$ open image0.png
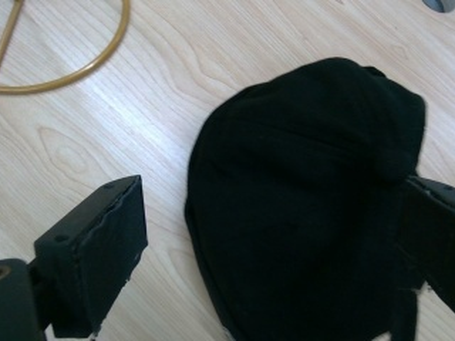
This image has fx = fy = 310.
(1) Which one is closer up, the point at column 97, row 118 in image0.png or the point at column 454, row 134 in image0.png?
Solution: the point at column 97, row 118 in image0.png
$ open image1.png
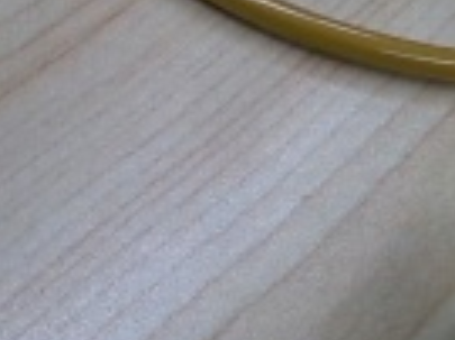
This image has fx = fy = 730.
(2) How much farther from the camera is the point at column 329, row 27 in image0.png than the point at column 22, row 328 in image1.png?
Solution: 188 mm
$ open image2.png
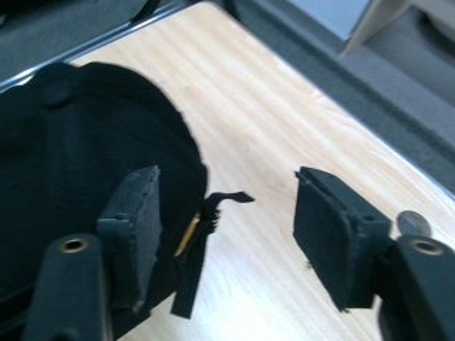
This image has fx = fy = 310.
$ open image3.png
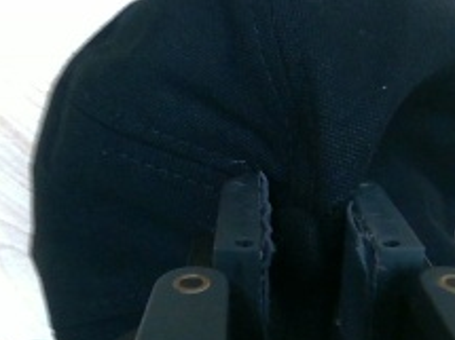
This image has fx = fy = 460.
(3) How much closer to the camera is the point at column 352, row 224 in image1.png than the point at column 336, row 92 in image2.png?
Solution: 1284 mm
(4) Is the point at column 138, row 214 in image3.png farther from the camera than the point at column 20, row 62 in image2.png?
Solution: nope
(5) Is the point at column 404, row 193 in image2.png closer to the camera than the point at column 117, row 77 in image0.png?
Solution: nope
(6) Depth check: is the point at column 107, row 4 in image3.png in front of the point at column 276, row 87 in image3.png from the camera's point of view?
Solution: nope
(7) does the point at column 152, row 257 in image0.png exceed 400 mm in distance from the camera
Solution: nope
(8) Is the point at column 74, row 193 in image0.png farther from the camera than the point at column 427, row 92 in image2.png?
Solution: nope
